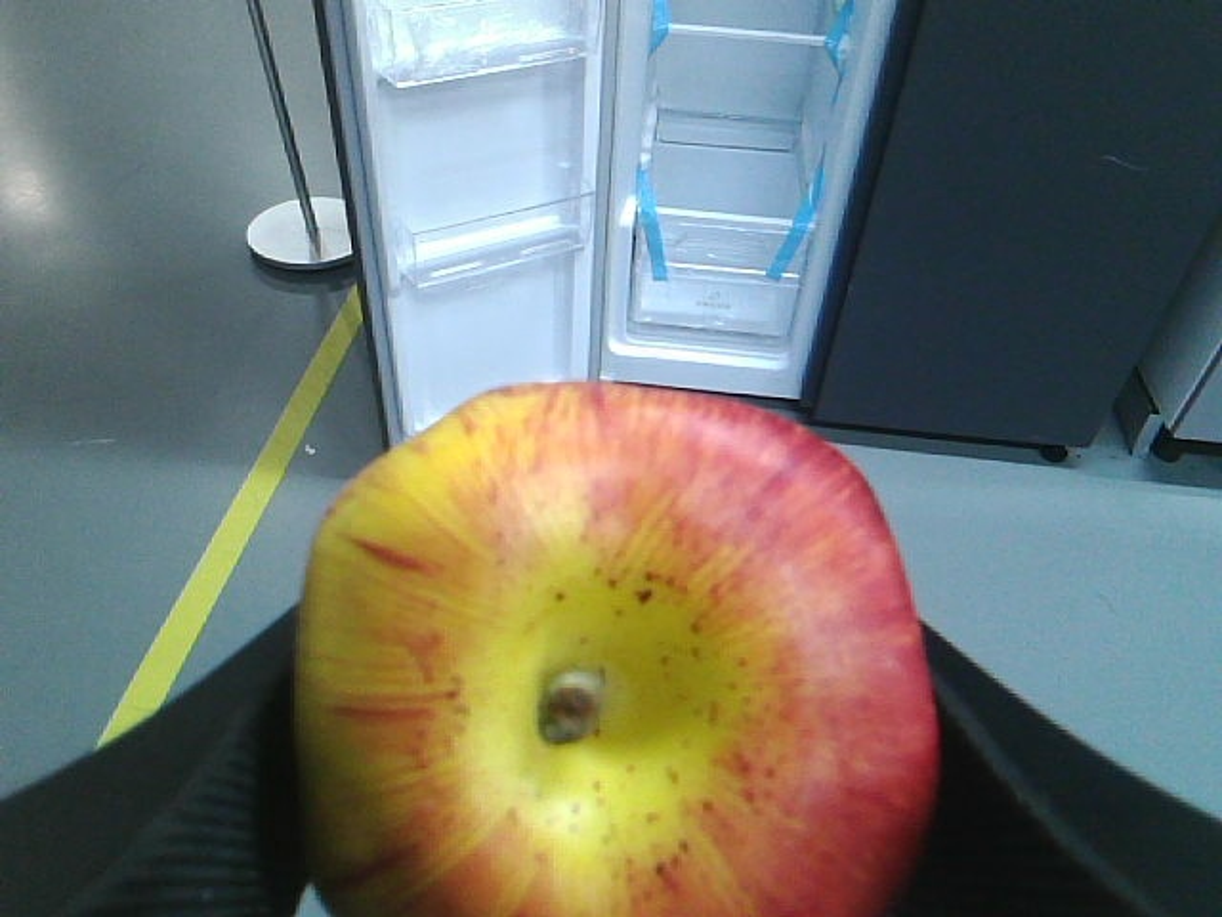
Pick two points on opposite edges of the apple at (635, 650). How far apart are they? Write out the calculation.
Actual size ≈ 6.1 cm
Opposite edges: (298, 650), (923, 650)
Size in pixels = 923 − 298 = 625 px
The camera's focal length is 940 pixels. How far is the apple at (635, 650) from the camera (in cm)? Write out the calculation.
Distance from the camera = focal length × actual size ÷ size in pixels = 940 × 6.1 ÷ 625 = 9.2 cm
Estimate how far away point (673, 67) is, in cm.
177.4
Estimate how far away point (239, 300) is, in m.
1.917
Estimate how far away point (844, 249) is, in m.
1.467
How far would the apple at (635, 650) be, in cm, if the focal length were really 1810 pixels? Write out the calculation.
Distance from the camera = focal length × actual size ÷ size in pixels = 1810 × 6.1 ÷ 625 = 17.7 cm
